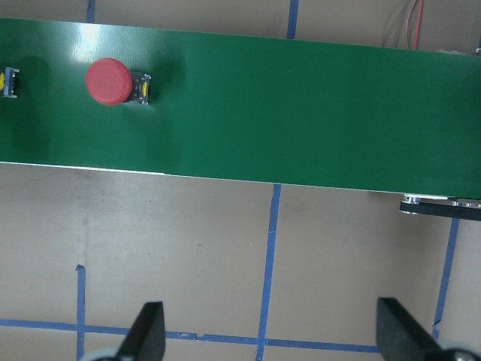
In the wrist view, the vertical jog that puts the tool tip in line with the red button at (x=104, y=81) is 12.9 cm up.
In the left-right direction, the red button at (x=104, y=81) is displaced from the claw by 13.4 cm left.
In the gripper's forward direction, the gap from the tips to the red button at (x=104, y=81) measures 15.7 cm.
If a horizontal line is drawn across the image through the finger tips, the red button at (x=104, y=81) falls above it.
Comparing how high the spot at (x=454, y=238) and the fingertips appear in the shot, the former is higher.
